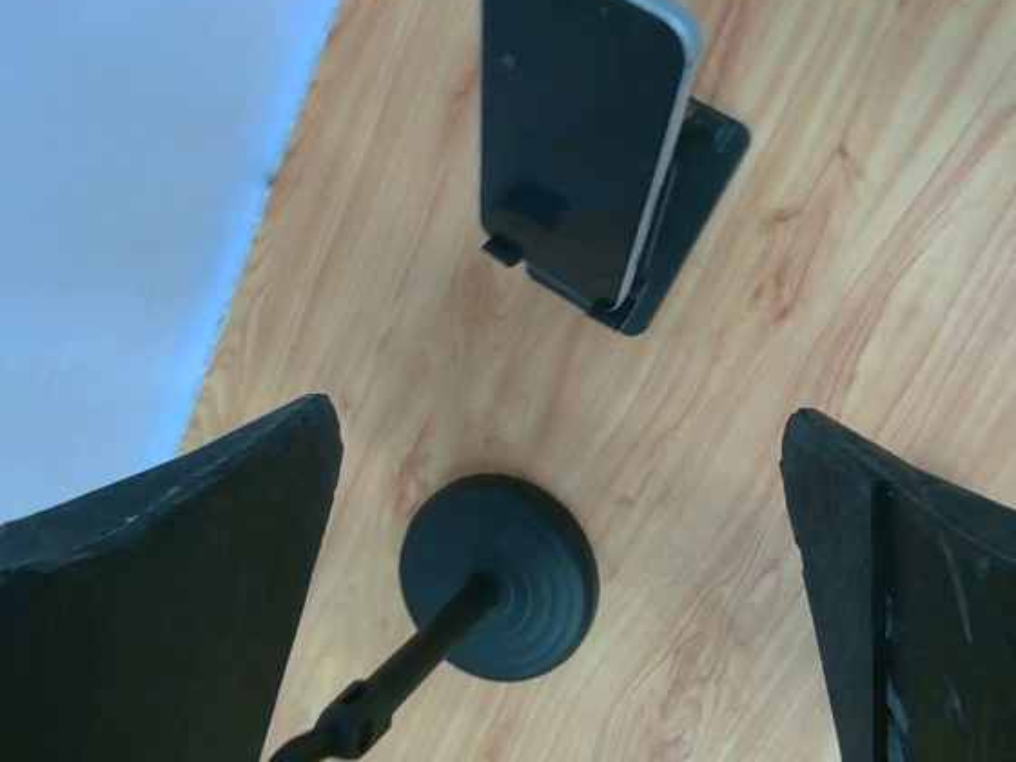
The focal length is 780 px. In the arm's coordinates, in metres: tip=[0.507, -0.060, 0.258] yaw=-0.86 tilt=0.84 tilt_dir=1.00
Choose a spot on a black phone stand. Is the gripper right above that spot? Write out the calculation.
Black phone stand: at (715, 136)
Going straight down, the gripper lands at: (731, 321)
Offset right in the picture: about -0.004 m
Offset up in the picture: about 0.085 m
Picture right, in the arm's axes = (cos(yaw), sin(yaw)) = (cos(-0.86), sin(-0.86)) = (0.652, -0.758)
Picture up, in the arm's axes = (-sin(yaw), cos(yaw)) = (0.758, 0.652)
Move = offset right * picture right + offset up * picture up = -0.004 * (0.652, -0.758) + 0.085 * (0.758, 0.652) = (0.062, 0.058) m
New position = tip + move = (0.507, -0.060) + (0.062, 0.058) = (0.569, -0.002) m
Length of the move = sqrt(0.062^2 + 0.058^2) = 0.085 m
Lined up (within 0.02 m)? 0.085 >= 0.02, so no
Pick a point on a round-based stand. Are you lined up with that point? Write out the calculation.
Round-based stand: at (490, 530)
Going straight down, the gripper lands at: (731, 321)
Offset right in the picture: about -0.121 m
Offset up in the picture: about -0.110 m
Picture right, in the arm's axes = (cos(yaw), sin(yaw)) = (cos(-0.86), sin(-0.86)) = (0.652, -0.758)
Picture up, in the arm's axes = (-sin(yaw), cos(yaw)) = (0.758, 0.652)
Move = offset right * picture right + offset up * picture up = -0.121 * (0.652, -0.758) + (-0.110) * (0.758, 0.652) = (-0.162, 0.020) m
New position = tip + move = (0.507, -0.060) + (-0.162, 0.020) = (0.345, -0.040) m
Length of the move = sqrt((-0.162)^2 + 0.020^2) = 0.163 m
Lined up (within 0.02 m)? 0.163 >= 0.02, so no
